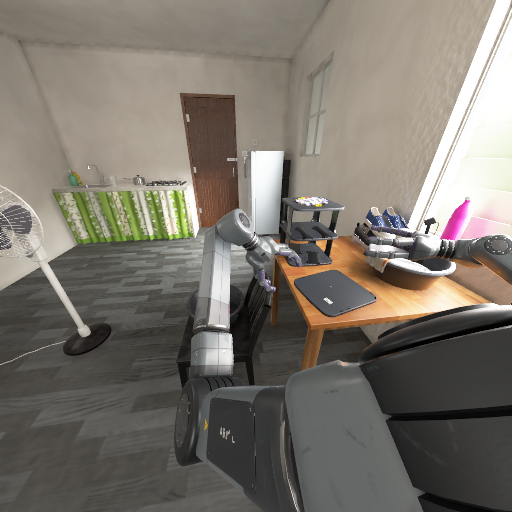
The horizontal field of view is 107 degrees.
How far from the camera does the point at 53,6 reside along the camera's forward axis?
1.784m

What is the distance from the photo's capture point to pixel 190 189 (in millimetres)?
3105

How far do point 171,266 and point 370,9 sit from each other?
2.822 metres

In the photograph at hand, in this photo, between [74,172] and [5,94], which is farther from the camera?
[74,172]

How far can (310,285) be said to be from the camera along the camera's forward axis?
2.706ft

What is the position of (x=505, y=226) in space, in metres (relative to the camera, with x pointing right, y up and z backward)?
(1.023, 0.121, -0.775)

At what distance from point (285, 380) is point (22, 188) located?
3.547 meters

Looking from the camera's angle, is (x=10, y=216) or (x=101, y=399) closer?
(x=10, y=216)

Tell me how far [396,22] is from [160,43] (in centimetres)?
272.4

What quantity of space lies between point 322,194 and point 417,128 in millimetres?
1074

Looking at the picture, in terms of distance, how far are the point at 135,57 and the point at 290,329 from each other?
387.4 cm

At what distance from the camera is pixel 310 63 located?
216.0 cm

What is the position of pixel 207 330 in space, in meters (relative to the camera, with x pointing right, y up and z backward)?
(-0.100, -0.154, -0.390)

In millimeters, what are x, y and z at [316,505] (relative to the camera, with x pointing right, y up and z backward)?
(31, -130, -98)

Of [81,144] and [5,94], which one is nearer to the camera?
[5,94]

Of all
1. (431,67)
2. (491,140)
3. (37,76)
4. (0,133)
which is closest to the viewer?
(491,140)

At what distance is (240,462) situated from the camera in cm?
17.0

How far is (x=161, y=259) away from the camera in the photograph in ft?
8.501

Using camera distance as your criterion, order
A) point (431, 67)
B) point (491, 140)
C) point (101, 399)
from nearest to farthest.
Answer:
point (491, 140) → point (431, 67) → point (101, 399)

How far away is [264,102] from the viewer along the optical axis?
115.07 inches

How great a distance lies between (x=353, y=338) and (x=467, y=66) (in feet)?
5.231

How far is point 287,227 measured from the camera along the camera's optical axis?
0.988 m

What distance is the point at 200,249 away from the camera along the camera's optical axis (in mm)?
2870
